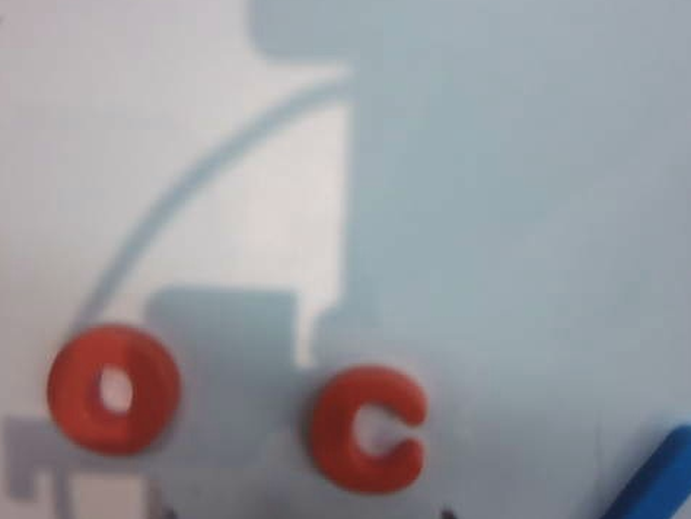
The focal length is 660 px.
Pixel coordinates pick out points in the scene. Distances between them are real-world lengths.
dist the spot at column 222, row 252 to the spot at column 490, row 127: 5 centimetres.
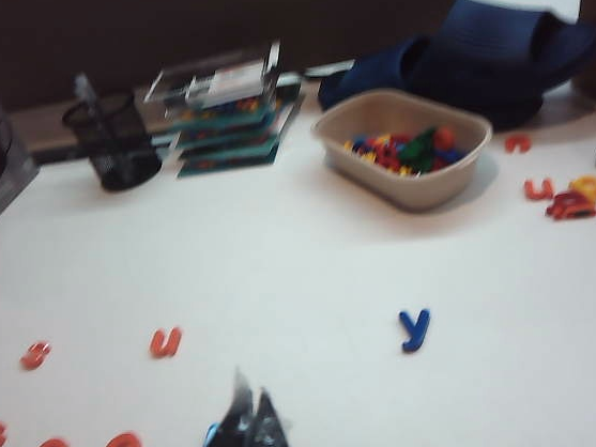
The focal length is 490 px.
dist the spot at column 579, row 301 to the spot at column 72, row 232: 52 centimetres.
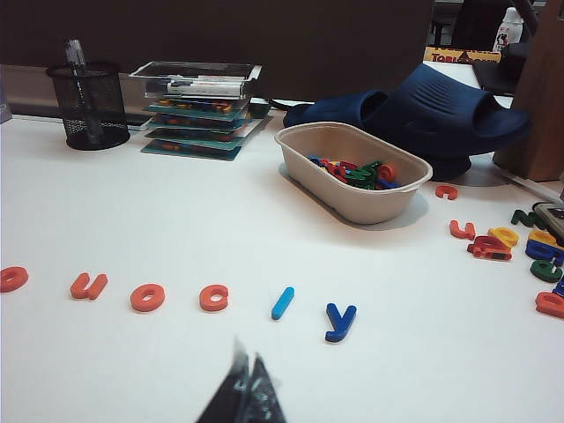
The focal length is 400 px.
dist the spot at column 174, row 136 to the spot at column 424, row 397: 45 centimetres.
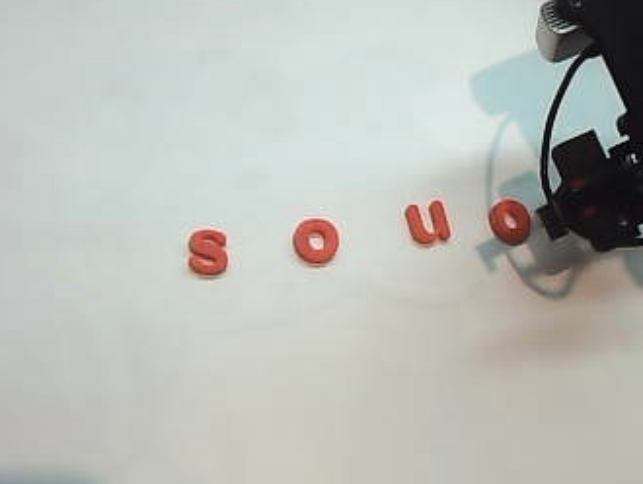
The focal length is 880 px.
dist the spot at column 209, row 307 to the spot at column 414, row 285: 11 centimetres.
